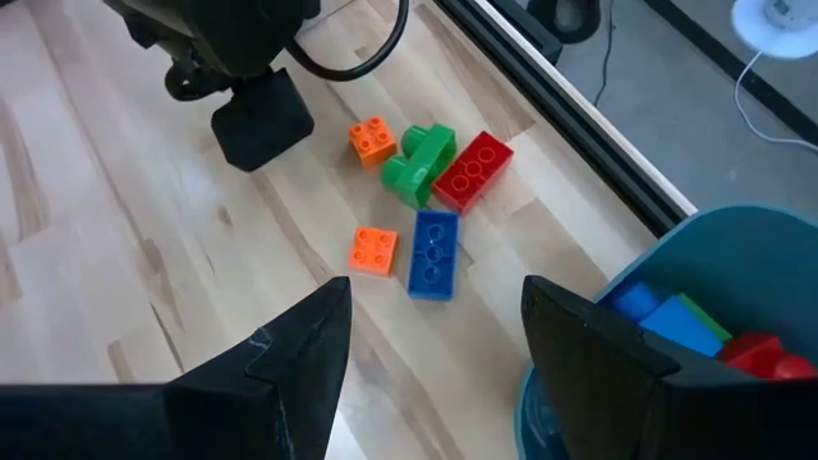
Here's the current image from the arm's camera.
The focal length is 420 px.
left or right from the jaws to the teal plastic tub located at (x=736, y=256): right
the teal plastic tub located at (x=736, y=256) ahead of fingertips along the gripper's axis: 4.6 inches
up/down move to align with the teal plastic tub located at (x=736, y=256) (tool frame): down by 1.7 inches
